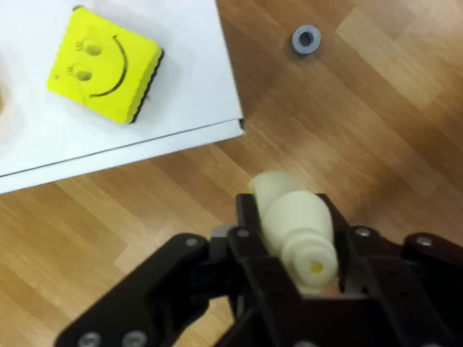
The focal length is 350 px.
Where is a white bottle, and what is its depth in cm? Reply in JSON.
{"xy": [293, 211], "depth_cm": 13.6}
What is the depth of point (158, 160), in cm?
33.4
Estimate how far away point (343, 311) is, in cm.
9.1
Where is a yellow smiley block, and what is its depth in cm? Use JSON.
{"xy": [107, 60], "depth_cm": 19.4}
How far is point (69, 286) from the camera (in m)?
0.361
